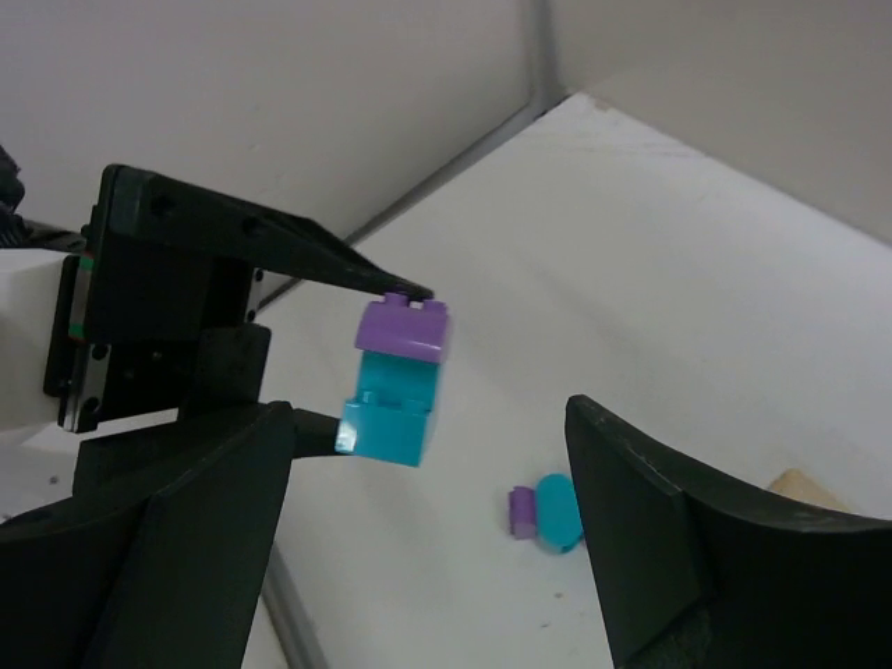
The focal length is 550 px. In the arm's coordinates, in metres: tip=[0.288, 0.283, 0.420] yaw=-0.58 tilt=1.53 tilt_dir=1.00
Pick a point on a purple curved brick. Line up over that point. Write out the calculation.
Purple curved brick: pixel (395, 328)
Going straight down, the gripper lands at: (570, 640)
Offset right in the picture: about -0.023 m
Offset up in the picture: about 0.055 m
Picture right, in the arm's axes = (cos(yaw), sin(yaw)) = (cos(-0.58), sin(-0.58)) = (0.836, -0.548)
Picture up, in the arm's axes = (-sin(yaw), cos(yaw)) = (0.548, 0.836)
Move = offset right * picture right + offset up * picture up = -0.023 * (0.836, -0.548) + 0.055 * (0.548, 0.836) = (0.011, 0.059) m
Goal = tip + move = (0.288, 0.283) + (0.011, 0.059) = (0.299, 0.342) m
Distance to move = sqrt(0.011^2 + 0.059^2) = 0.060 m
Lined up already (within 0.02 m)? 0.060 >= 0.02, so no
